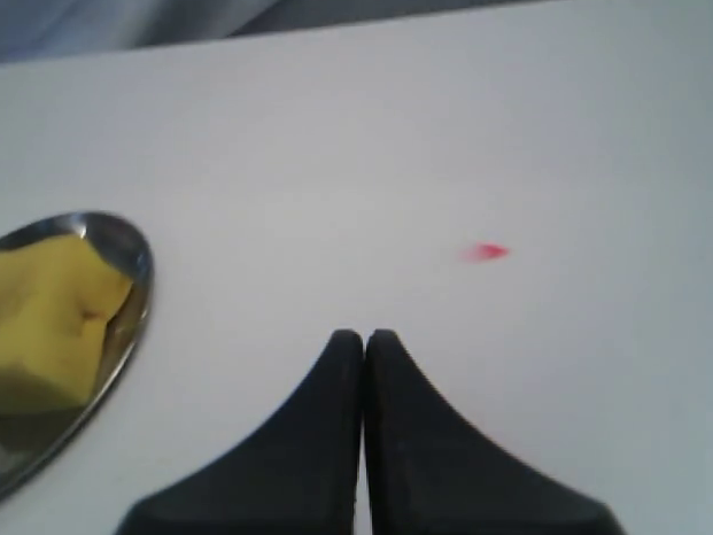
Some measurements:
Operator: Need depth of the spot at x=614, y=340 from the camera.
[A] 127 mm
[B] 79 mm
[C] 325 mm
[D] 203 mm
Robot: C
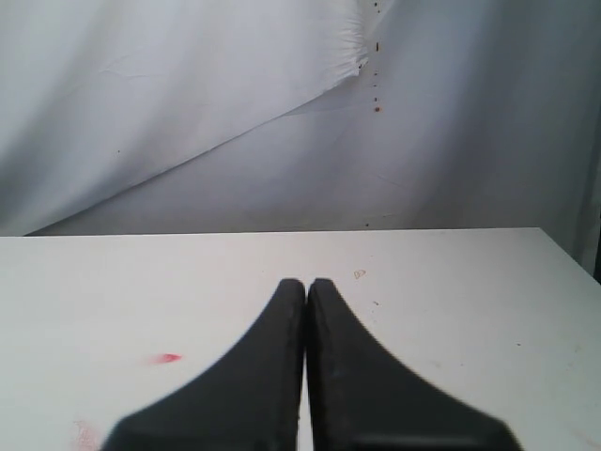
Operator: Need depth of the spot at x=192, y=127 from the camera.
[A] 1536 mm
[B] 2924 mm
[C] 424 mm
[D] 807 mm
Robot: D
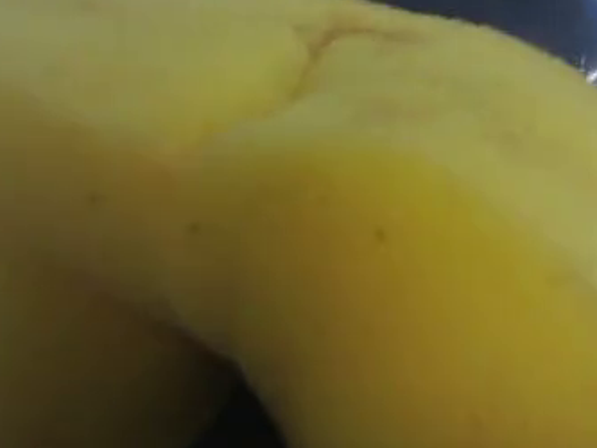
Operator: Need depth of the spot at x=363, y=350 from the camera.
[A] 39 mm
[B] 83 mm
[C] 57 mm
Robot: B
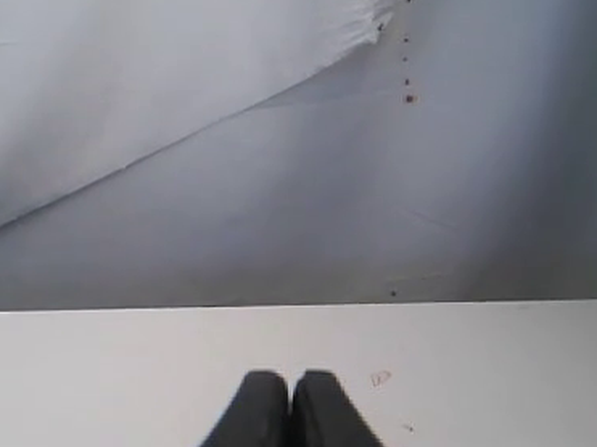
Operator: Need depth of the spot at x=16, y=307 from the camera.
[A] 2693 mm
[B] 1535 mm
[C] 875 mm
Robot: C
